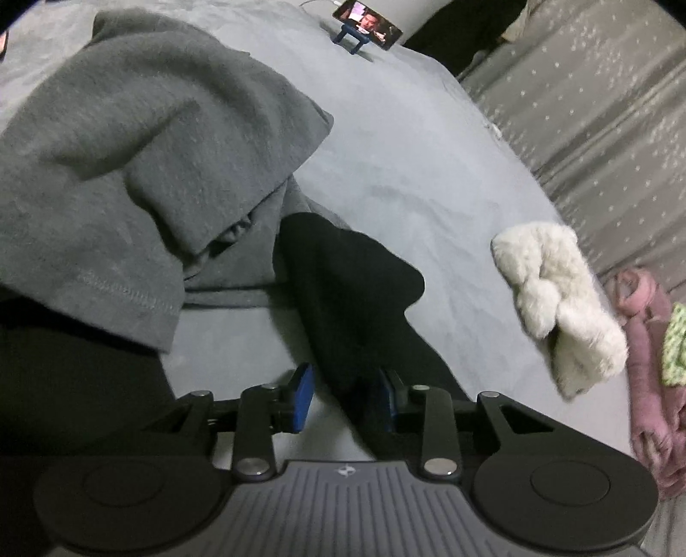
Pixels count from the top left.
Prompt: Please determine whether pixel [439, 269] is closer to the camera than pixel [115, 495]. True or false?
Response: false

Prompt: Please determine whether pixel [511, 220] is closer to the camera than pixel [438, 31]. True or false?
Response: true

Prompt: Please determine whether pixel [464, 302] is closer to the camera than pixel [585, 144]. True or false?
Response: true

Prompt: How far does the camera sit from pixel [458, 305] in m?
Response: 0.281 metres

